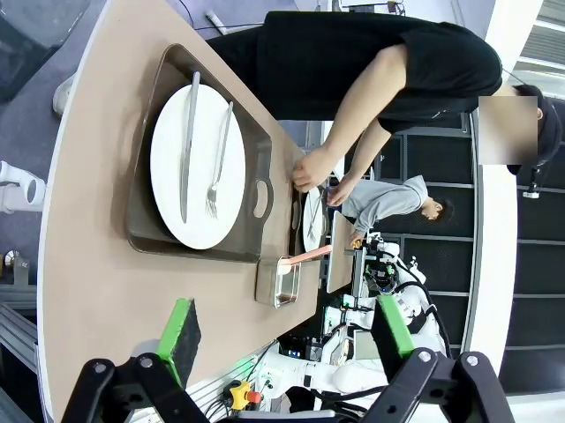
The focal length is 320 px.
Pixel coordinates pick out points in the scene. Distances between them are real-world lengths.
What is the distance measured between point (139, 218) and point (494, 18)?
12.549 feet

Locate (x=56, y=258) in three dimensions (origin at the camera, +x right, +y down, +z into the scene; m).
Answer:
(-0.228, 0.043, 0.266)

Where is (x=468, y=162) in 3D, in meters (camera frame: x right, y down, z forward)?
(2.607, -0.751, 3.927)

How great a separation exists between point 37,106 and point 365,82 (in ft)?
3.62

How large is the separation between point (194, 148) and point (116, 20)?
0.740 feet

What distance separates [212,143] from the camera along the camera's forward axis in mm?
509

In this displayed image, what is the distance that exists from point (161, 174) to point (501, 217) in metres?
4.33

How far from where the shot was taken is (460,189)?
3943mm

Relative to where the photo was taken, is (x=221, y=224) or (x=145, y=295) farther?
(x=221, y=224)

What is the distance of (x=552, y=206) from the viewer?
3.19 metres

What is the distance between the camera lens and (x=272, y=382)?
3.652 feet

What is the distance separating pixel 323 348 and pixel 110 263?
2.14 meters

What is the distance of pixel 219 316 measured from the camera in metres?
0.58

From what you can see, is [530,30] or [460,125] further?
[460,125]

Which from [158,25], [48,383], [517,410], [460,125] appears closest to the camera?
[48,383]

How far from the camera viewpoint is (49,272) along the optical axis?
258 millimetres

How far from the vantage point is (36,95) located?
0.86m

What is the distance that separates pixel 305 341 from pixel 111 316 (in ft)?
6.92

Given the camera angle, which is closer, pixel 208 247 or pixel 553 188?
pixel 208 247

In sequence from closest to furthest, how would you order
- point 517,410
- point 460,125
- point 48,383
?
1. point 48,383
2. point 517,410
3. point 460,125

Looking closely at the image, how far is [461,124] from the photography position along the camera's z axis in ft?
13.12

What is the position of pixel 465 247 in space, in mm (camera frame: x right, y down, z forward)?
(2483, 420, 3837)

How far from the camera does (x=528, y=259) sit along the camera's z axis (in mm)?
3287
